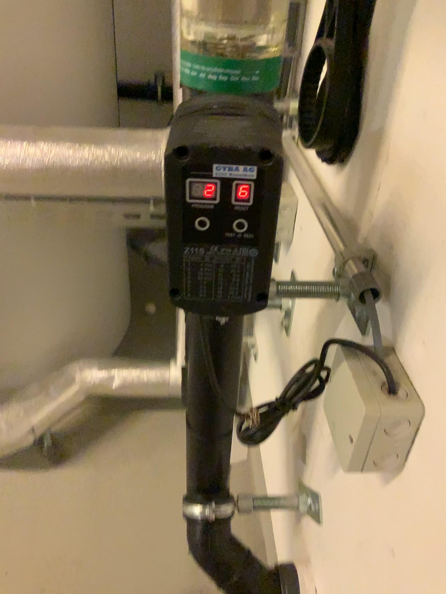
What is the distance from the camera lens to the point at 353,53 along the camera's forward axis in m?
0.51

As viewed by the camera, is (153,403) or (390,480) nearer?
(390,480)

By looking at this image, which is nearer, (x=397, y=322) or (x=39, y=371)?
(x=397, y=322)

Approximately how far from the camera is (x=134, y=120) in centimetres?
174

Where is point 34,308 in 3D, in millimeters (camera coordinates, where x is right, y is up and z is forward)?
(-469, -45, 1241)

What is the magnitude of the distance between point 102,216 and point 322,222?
31.2 inches

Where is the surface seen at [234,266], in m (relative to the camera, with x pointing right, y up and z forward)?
(0.01, 0.02, 0.33)

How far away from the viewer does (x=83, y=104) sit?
3.85ft

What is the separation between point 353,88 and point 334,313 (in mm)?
251

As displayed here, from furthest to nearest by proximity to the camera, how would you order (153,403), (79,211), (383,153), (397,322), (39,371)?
1. (153,403)
2. (39,371)
3. (79,211)
4. (383,153)
5. (397,322)

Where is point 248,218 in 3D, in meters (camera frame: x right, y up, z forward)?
(0.02, 0.05, 0.31)

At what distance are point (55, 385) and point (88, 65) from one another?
768mm

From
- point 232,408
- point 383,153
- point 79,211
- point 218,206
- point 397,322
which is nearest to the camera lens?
point 218,206

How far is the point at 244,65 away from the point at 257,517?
96 cm

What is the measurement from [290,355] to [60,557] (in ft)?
2.29

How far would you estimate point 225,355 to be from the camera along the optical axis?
552 mm

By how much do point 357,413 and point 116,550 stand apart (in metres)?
0.90

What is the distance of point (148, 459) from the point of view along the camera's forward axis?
4.20 feet

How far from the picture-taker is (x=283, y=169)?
0.83 meters

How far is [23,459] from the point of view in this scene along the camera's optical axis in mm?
1252

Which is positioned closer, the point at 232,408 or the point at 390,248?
the point at 390,248

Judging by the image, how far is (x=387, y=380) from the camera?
397 millimetres

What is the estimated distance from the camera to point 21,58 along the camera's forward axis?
980mm
